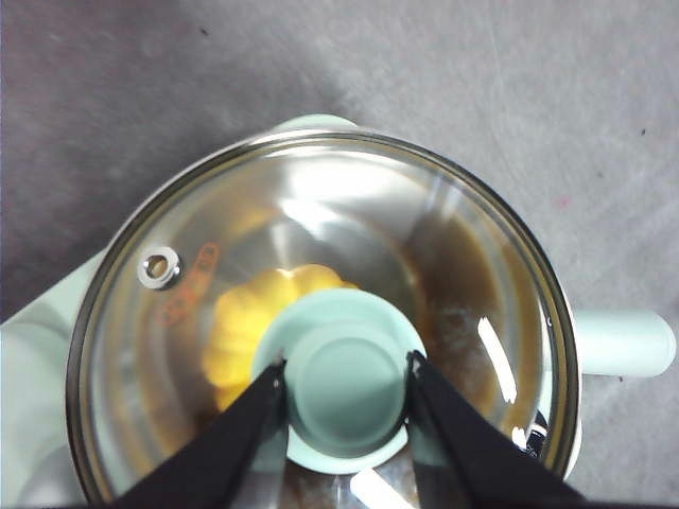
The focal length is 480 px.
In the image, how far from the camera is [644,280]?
360 mm

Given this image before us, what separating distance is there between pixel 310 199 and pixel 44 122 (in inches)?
8.68

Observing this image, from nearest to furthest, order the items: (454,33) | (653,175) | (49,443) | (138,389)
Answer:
1. (138,389)
2. (49,443)
3. (454,33)
4. (653,175)

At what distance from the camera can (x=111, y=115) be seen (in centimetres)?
29.4

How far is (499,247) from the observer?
6.37 inches

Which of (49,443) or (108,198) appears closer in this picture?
(49,443)

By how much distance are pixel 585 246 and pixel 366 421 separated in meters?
0.30

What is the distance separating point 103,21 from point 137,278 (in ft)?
0.75

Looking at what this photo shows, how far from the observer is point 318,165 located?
156 mm

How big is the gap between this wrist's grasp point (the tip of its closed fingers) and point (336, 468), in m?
0.03

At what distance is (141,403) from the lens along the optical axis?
0.15m

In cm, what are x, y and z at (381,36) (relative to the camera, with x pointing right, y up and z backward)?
(2.3, 15.0, -33.2)

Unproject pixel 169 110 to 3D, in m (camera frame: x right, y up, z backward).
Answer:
(-0.111, 0.090, -0.301)

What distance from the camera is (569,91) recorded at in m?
0.36

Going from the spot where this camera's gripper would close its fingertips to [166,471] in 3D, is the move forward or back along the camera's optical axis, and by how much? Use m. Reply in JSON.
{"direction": "back", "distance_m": 0.049}

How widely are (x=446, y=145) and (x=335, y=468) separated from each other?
25.8 centimetres

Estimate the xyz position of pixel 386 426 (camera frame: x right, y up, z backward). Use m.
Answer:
(0.009, -0.038, -0.106)

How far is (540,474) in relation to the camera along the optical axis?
0.235 ft

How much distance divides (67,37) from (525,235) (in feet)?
0.96

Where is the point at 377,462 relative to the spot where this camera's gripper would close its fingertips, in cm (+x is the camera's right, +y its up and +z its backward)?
(0.7, -2.7, -0.8)

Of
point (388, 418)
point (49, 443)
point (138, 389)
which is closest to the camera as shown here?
point (388, 418)

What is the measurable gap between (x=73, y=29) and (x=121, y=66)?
1.38 inches

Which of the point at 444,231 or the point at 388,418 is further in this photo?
the point at 444,231

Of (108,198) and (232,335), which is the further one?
(108,198)

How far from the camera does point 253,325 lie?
15.5 cm

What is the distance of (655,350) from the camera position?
21.8cm

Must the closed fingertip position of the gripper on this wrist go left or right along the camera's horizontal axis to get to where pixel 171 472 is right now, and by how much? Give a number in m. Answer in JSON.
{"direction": "left", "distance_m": 0.028}
